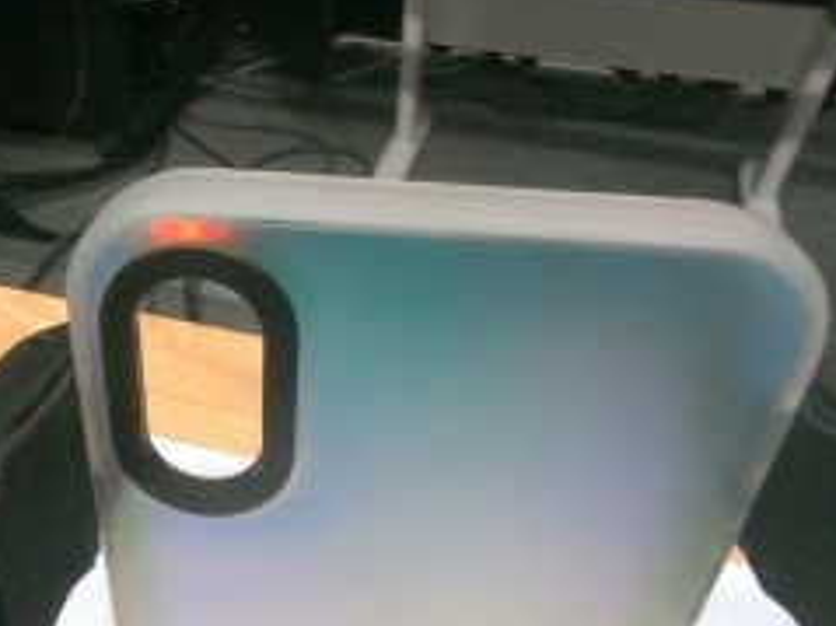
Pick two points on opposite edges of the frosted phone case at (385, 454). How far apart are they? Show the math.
Actual size ≈ 6.9 cm
Edges: (89, 454), (774, 454)
Size in pixels = 774 - 89 = 685 px
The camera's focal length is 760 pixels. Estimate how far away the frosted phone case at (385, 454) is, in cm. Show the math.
Distance = focal length × actual size / size in pixels = 760 × 6.9 / 685 = 7.7 cm
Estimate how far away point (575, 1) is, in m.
1.420
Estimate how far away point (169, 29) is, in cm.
173.6
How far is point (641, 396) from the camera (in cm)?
7.1
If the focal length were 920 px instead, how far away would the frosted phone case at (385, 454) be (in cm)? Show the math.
Distance = focal length × actual size / size in pixels = 920 × 6.9 / 685 = 9.3 cm
